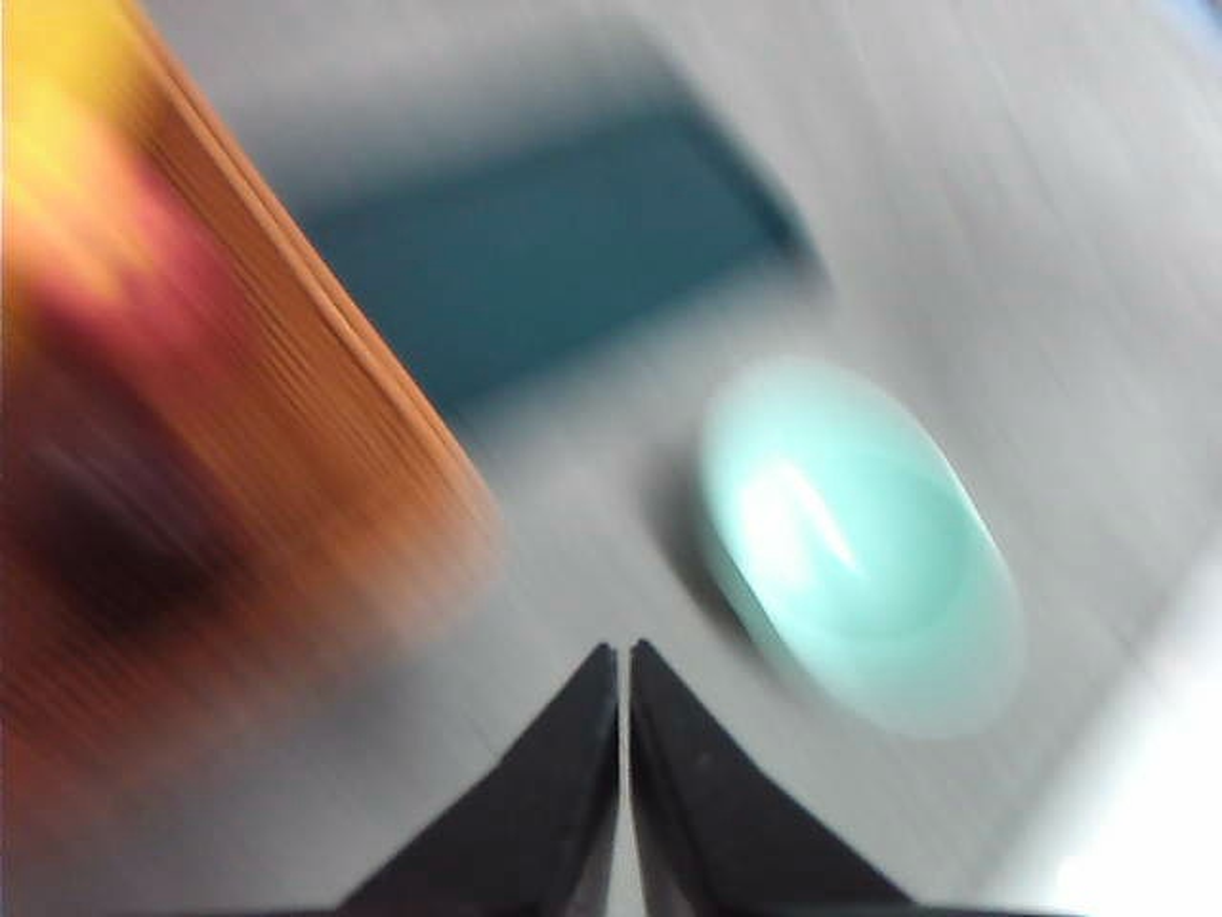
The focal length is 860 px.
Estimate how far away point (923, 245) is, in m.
0.579
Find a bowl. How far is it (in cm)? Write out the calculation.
Location: (860, 554)
Edge pixels: (740, 381), (966, 732)
Apparent size = sqrt((966 - 740)^2 + (732 - 381)^2) = 417 px
True size ≈ 20.4 cm
Depth = focal length * true size / apparent size = 860 * 20.4 / 417 = 42.1 cm
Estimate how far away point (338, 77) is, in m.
0.500
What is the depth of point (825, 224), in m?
0.562
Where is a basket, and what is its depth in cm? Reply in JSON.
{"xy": [365, 480], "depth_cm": 34.3}
